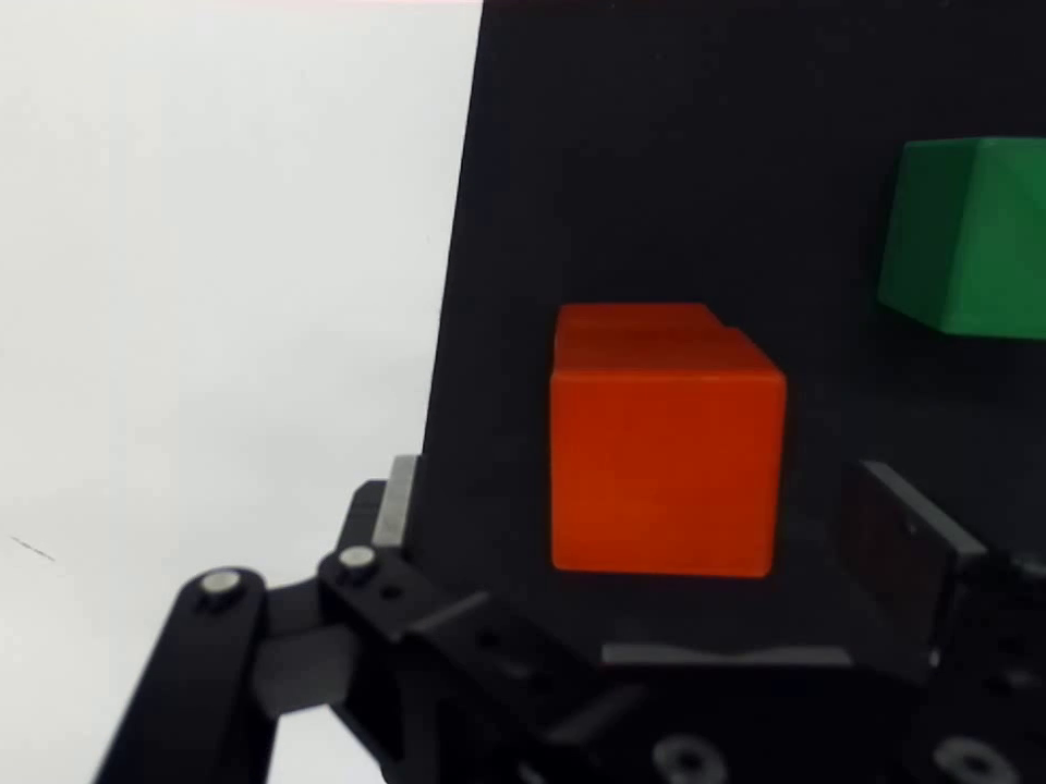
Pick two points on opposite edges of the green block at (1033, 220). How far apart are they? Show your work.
True span ~ 5.0 cm
Edges: (1028, 338), (1038, 138)
Span in the image = sqrt((1038 - 1028)**2 + (338 - 138)**2) = 200 px
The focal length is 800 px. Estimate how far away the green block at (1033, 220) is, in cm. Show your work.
Distance from the camera = focal length * true span / span in the image = 800 * 5.0 / 200 = 20.0 cm
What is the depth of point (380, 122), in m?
0.272
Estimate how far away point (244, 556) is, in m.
0.334
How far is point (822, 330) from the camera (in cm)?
27.1
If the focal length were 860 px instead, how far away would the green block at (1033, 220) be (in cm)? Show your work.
Distance from the camera = focal length * true span / span in the image = 860 * 5.0 / 200 = 21.5 cm
